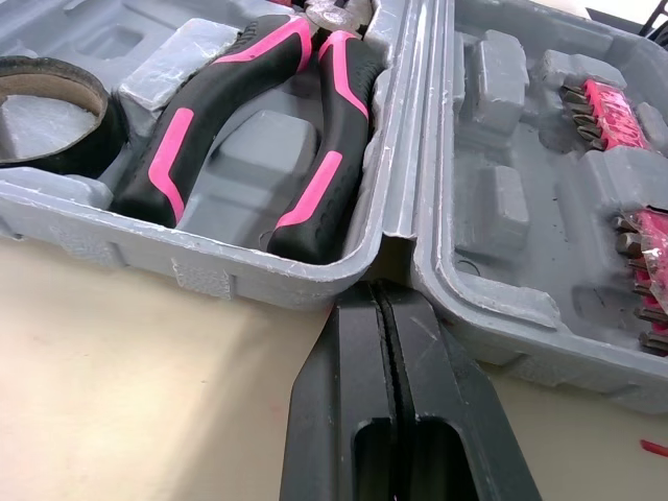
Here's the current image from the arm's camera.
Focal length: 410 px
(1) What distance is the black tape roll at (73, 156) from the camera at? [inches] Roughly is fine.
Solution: 4
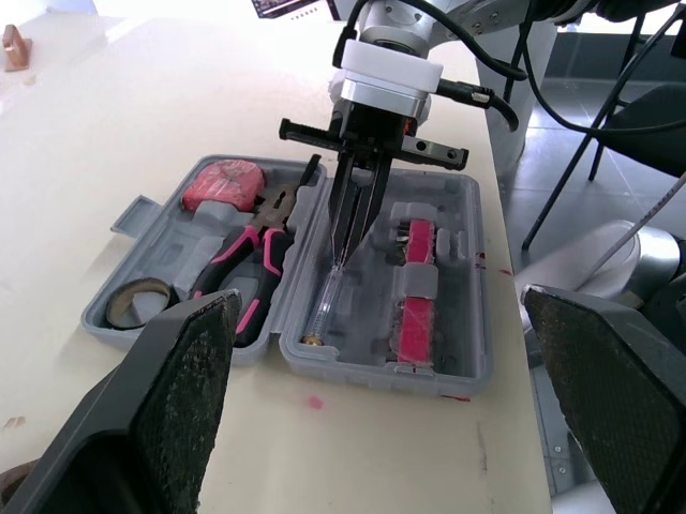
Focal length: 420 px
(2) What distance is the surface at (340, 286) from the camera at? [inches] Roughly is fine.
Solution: 11
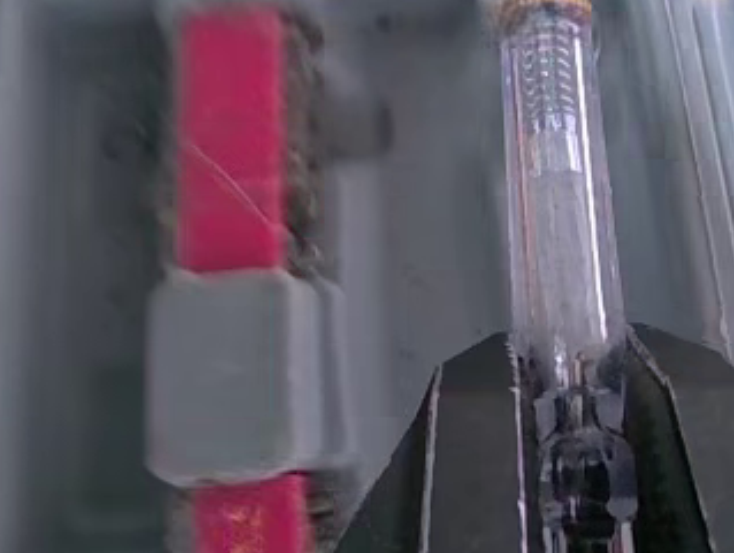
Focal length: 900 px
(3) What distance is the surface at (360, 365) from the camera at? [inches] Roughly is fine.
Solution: 6
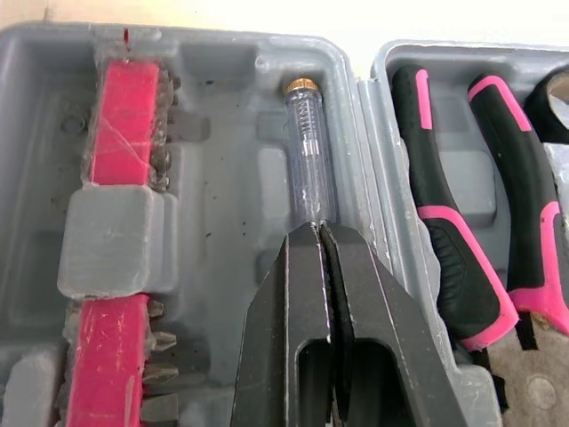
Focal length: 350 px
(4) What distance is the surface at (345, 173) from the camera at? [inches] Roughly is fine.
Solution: 4
